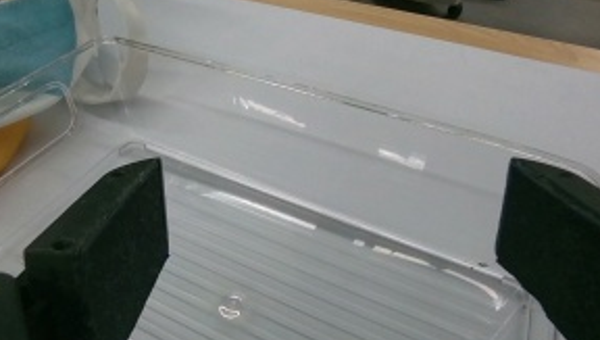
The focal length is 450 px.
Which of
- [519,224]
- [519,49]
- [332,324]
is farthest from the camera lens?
[519,49]

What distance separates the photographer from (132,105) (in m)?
0.334

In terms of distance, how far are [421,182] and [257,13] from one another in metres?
0.268

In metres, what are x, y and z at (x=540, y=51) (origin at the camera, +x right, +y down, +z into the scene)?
(0.242, -0.120, 0.453)

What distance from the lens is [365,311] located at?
0.218 metres

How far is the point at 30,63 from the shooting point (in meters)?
0.248

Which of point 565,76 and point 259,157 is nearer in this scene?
point 259,157

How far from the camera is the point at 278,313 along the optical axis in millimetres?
215

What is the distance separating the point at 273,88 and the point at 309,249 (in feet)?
0.511

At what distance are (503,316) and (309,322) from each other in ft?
0.304

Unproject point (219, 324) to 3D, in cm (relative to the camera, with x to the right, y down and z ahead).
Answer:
(-3.7, 7.1, 21.0)

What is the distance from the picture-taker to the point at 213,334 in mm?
206

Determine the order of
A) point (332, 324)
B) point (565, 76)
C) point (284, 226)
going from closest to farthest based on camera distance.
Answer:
point (332, 324)
point (284, 226)
point (565, 76)

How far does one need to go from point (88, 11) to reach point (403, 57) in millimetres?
254

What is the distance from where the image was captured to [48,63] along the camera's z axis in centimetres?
25.8

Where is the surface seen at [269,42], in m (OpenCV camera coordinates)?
(-0.028, -0.116, 0.409)

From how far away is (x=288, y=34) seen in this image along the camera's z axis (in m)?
0.424

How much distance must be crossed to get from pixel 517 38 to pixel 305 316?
15.84 inches

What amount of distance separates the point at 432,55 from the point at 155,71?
0.241 metres

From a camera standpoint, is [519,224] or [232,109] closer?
[519,224]

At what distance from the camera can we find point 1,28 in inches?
9.06

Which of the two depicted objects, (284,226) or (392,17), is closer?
(284,226)

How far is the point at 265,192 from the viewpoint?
27.3cm
